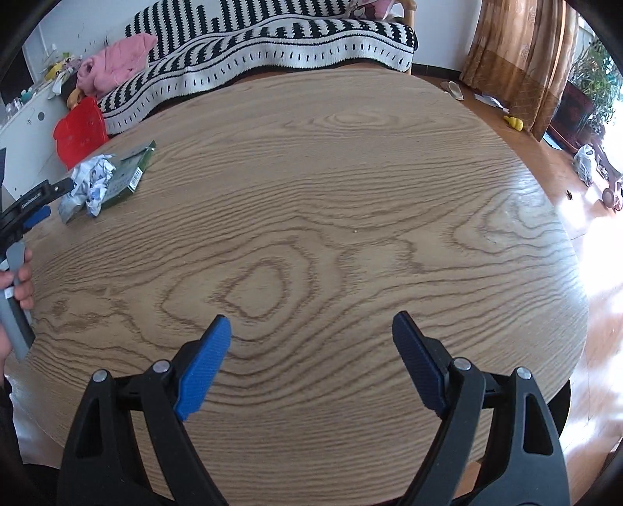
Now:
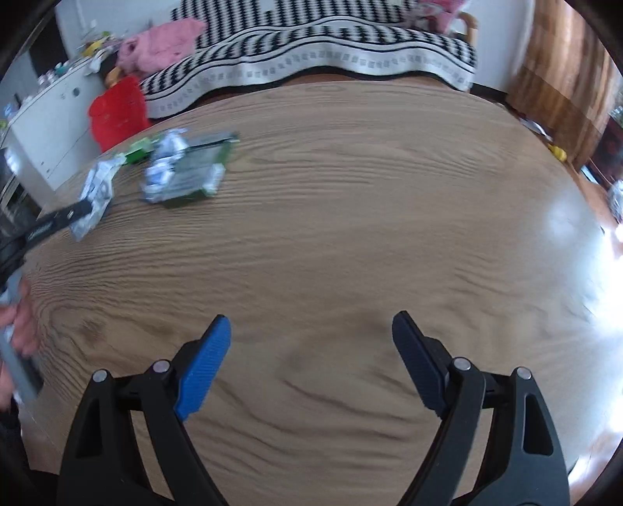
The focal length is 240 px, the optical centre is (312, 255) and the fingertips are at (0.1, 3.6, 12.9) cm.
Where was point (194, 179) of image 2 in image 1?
[123, 182]
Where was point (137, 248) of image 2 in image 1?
[85, 241]
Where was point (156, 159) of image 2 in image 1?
[94, 182]
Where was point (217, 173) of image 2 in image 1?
[139, 175]
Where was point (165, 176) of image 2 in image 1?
[101, 192]
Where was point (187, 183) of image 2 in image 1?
[118, 187]
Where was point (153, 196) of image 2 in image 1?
[94, 210]
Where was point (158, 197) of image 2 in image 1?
[97, 209]
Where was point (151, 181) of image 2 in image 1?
[92, 197]
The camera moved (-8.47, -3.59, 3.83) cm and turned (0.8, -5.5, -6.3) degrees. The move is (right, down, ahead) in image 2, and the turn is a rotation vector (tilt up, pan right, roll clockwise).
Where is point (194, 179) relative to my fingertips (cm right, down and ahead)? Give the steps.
In image 1: (123, 182)
Lens distortion: too large to triangulate
Estimated depth ≈ 18.4 cm
Right of the camera ≈ -10.4 cm
Down from the camera ≈ -6.6 cm
From the fingertips = (right, down, depth) - fingertips = (-10.4, -6.6, 18.4) - (0.1, 3.6, 12.9) = (-10.5, -10.2, 5.5) cm
Is that point where the fingertips would close? no
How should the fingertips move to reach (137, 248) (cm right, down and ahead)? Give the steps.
In image 1: (85, 241)
Lens distortion: too large to triangulate
Estimated depth ≈ 17.1 cm
Right of the camera ≈ -15.6 cm
Down from the camera ≈ -0.6 cm
From the fingertips = (right, down, depth) - fingertips = (-15.6, -0.6, 17.1) - (0.1, 3.6, 12.9) = (-15.7, -4.2, 4.2) cm
Is that point where the fingertips would close? no
